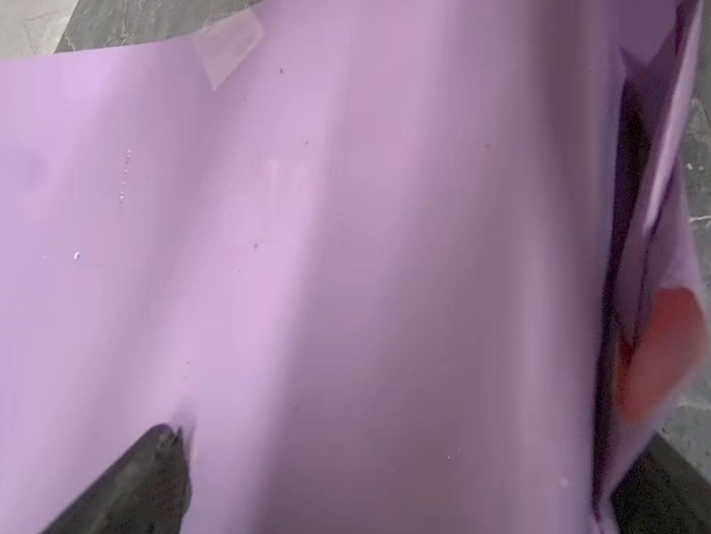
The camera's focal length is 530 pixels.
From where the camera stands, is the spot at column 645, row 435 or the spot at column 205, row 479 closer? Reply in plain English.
Of the two, the spot at column 645, row 435 and the spot at column 205, row 479, the one nearest the camera is the spot at column 645, row 435.
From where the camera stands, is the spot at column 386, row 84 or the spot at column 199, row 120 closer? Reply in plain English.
Of the two, the spot at column 386, row 84 and the spot at column 199, row 120, the one nearest the camera is the spot at column 386, row 84.
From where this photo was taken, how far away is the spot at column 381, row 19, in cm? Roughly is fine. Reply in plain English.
Measured from the camera, the spot at column 381, row 19 is 10 cm away.
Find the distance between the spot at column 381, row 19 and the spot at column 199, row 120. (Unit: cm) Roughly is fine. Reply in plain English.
The real-world distance between the spot at column 381, row 19 and the spot at column 199, row 120 is approximately 6 cm.
